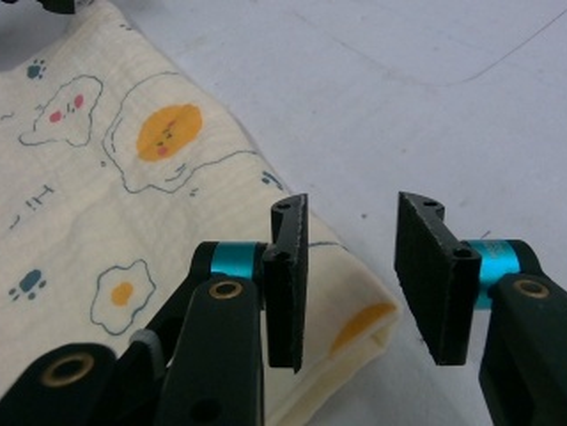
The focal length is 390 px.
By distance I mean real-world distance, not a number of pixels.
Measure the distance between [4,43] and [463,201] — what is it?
14.49 inches

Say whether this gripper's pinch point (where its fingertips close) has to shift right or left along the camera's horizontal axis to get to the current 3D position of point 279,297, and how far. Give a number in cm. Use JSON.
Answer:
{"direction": "left", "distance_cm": 1.8}

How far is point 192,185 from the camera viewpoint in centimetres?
17.2

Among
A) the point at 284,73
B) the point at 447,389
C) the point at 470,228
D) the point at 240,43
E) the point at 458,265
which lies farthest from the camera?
the point at 240,43

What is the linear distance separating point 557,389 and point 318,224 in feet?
0.269

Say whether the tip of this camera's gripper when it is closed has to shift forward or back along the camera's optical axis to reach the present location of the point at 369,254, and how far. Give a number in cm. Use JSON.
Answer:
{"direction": "forward", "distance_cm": 2.9}

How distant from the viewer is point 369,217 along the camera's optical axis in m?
0.148

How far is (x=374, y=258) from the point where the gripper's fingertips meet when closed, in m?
0.034

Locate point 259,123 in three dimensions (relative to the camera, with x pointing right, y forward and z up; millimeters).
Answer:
(-11, 193, 45)

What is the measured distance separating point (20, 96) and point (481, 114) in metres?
0.287

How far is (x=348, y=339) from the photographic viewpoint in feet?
0.296

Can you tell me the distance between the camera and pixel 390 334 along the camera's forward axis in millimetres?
122

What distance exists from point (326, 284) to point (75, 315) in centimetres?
11.9

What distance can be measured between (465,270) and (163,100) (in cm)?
18.5

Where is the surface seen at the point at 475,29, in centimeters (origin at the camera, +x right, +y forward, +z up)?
(9.7, 18.7, 9.3)

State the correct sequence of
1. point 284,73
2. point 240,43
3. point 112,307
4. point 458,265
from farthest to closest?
point 240,43, point 284,73, point 112,307, point 458,265

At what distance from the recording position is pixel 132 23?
10.50 inches

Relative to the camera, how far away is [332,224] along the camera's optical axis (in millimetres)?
151

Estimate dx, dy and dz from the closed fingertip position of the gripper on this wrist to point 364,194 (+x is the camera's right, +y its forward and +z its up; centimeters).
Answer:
(1.5, 4.3, 1.4)

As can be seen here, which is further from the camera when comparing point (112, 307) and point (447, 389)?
point (112, 307)

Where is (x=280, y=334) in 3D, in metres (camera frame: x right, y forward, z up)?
(0.000, 0.075, -0.023)

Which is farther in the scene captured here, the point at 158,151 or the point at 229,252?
the point at 158,151

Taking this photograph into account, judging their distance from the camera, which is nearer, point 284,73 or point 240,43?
point 284,73

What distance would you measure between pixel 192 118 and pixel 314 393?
0.460 ft

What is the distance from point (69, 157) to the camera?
221mm

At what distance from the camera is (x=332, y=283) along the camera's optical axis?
0.315ft

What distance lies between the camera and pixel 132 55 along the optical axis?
24.2cm
